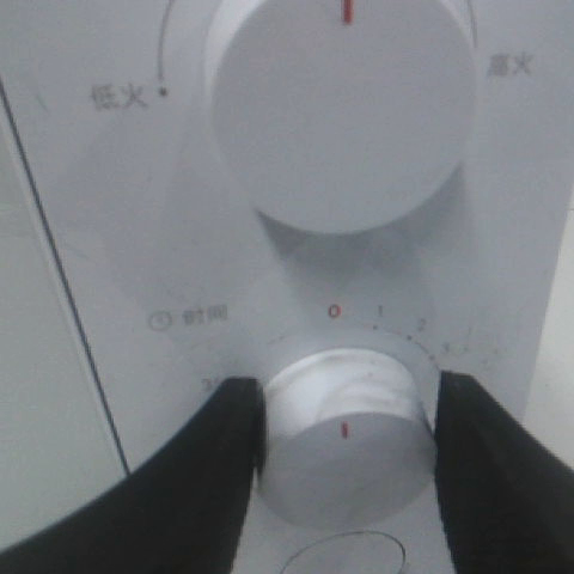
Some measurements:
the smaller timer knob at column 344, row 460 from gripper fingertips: 8 millimetres
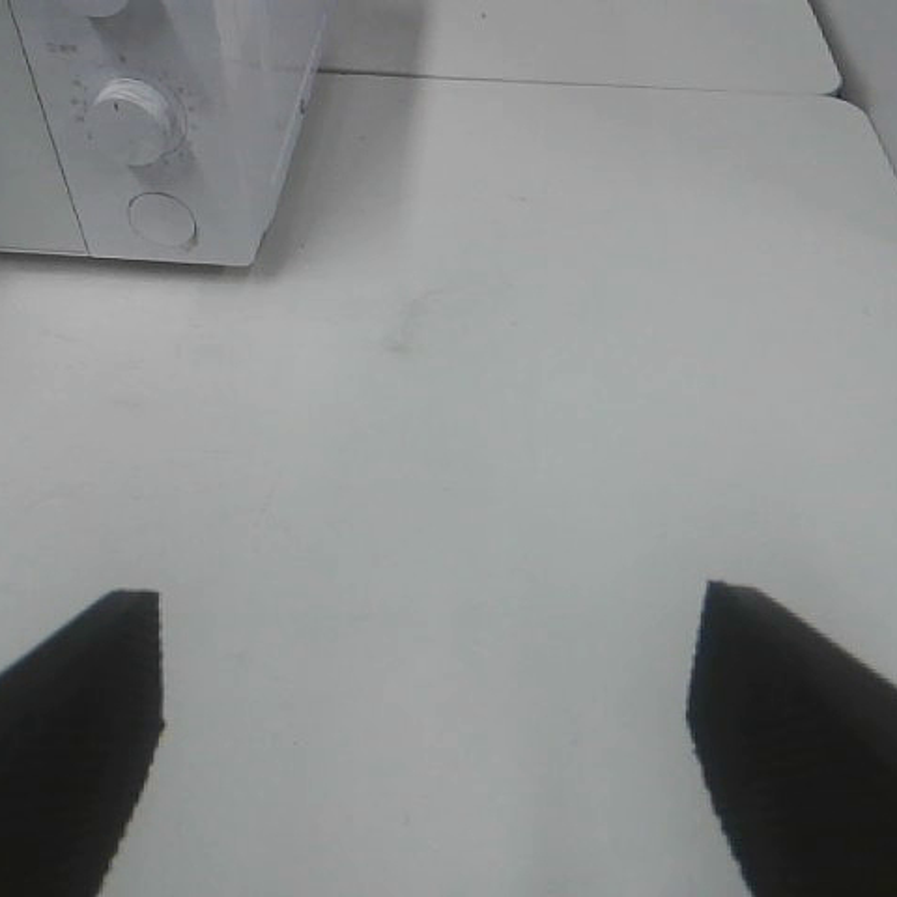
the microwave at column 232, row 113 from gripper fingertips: 387 millimetres
